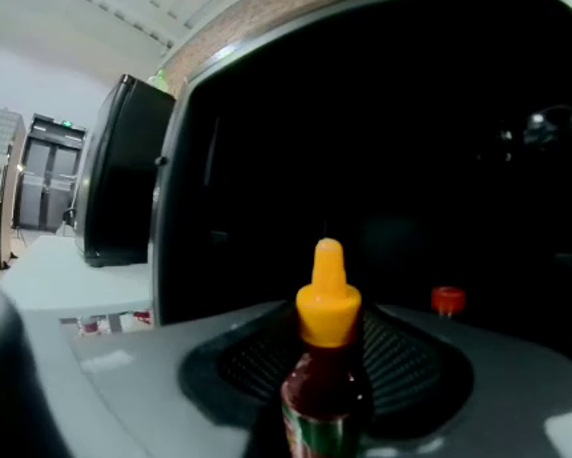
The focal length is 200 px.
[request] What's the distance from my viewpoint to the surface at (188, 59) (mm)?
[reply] 1257
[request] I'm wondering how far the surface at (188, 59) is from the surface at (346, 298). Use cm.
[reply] 198.2
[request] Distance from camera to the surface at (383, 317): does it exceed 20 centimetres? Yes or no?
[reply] no
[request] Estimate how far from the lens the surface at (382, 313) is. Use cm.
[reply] 8.2
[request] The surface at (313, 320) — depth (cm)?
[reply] 9.6
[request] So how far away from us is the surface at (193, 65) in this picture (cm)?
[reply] 115.4
